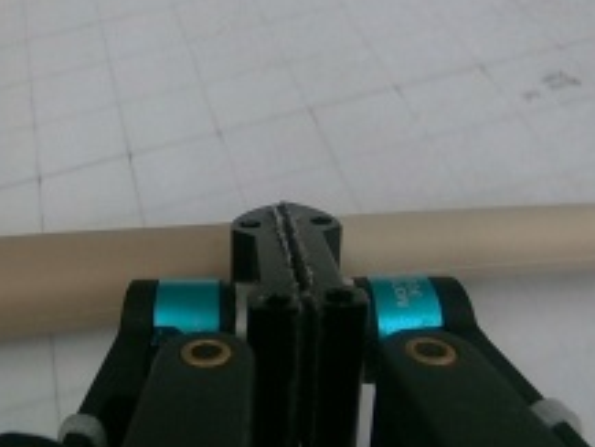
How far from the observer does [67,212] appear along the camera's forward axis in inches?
5.39

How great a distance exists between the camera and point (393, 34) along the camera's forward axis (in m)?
0.175

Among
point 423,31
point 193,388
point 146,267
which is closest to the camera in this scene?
point 193,388

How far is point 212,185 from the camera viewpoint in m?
0.142

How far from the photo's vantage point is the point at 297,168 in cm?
14.5

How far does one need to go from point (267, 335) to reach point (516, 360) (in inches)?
2.50

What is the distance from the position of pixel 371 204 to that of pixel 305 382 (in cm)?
6.9

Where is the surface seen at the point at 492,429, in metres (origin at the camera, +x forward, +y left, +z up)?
(0.057, -0.018, -0.019)

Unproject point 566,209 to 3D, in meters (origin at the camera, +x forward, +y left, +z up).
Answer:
(0.111, -0.046, 0.002)

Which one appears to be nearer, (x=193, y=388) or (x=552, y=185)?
(x=193, y=388)

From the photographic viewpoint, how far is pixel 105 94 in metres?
0.161

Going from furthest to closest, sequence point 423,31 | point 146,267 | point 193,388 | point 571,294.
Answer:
point 423,31
point 571,294
point 146,267
point 193,388

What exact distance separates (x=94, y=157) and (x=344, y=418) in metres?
0.100

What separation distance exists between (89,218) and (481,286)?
3.40 inches

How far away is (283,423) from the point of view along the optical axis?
0.249 feet

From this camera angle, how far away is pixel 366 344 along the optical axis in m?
0.076

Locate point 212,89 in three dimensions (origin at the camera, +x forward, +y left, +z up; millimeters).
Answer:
(162, 24, 37)

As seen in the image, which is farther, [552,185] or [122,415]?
[552,185]

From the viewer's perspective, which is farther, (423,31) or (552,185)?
(423,31)

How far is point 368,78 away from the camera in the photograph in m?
0.164

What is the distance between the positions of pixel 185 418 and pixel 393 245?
61mm

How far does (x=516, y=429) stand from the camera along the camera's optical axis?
0.058 metres
